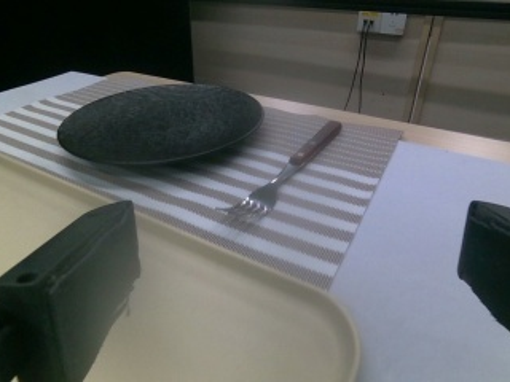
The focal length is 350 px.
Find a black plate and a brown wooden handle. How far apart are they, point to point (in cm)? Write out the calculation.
Black plate: pixel (163, 123), depth ≈ 38.5 cm
Brown wooden handle: pixel (327, 132), depth ≈ 35.4 cm
Offset in the image plane ≈ 17.8 cm
Depth offset = 38.5 − 35.4 = 3.1 cm
Distance = √(offset in the image plane² + depth offset²) = √(17.8² + 3.1²) = 18.1 cm
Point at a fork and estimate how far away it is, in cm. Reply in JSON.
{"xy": [254, 206], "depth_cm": 26.9}
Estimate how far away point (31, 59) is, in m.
0.784
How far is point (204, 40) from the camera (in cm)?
155.8
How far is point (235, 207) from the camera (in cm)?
26.7
